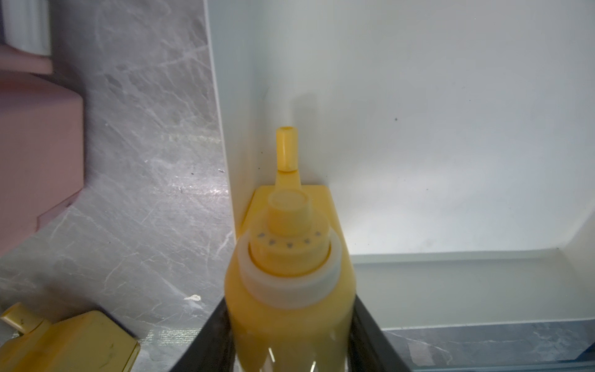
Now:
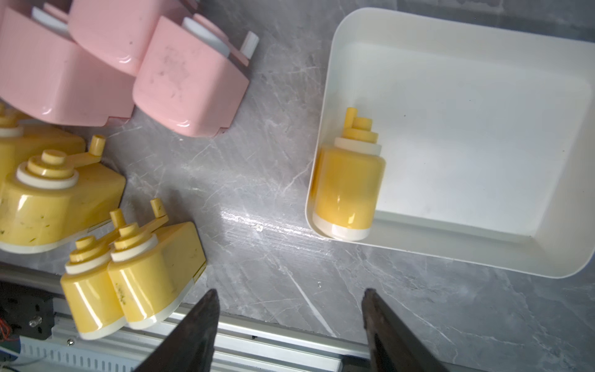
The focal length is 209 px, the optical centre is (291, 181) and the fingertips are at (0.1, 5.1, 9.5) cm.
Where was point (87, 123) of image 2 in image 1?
out of view
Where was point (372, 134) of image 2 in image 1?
[313, 253]
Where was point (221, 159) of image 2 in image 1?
[99, 229]
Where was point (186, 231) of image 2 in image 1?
[90, 326]
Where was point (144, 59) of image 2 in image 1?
out of view
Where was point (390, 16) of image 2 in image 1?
out of view
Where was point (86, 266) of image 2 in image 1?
out of view
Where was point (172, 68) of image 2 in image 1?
out of view
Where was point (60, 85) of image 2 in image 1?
out of view
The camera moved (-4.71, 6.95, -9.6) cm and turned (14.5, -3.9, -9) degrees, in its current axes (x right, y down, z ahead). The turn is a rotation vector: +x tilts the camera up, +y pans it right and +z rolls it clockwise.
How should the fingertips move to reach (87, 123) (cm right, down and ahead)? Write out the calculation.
Match in image 1: out of view, so can't triangulate
Depth: about 18.6 cm
Right of the camera: about -18.2 cm
Down from the camera: about -4.8 cm
Offset = (right, down, depth) - fingertips = (-18.2, -4.8, 18.6) - (0.1, 5.1, 9.5) = (-18.3, -9.9, 9.1) cm
Would closing now pinch that exact spot? no
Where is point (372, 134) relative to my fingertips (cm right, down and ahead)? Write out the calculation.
Match in image 1: (313, 253)
Lens distortion: small
Without the rotation = (313, 253) rotated by (-14.5, 3.9, 9) degrees = (314, 324)
Parallax in y = 324 - 134 = 190 px
Pixels from centre = 324 - 181 = 143 px
Depth = (focal length * move down - pixels from centre * move ahead) / parallax = (209 * 6.95 - 143 * (-9.6)) / 190 = (1452.55 - (-1372.8)) / 190 = 2825.35 / 190 = 14.9 cm
Right of the camera = (x - centre x) * depth / focal length = (372 - 291) * 14.9 / 209 = 5.8 cm
Down from the camera = (y - centre y) * depth / focal length = (134 - 181) * 14.9 / 209 = -3.4 cm
Offset = (right, down, depth) - fingertips = (5.8, -3.4, 14.9) - (0.1, 5.1, 9.5) = (5.7, -8.5, 5.4) cm
Would closing now pinch that exact spot? no
